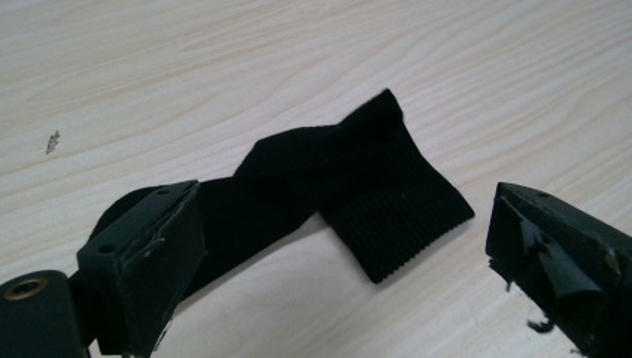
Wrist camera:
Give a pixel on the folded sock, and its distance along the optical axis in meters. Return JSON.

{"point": [351, 179], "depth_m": 0.170}

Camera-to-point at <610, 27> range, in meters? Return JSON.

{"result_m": 0.263}

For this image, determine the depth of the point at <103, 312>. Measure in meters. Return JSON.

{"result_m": 0.062}

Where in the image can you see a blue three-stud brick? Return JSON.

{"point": null}

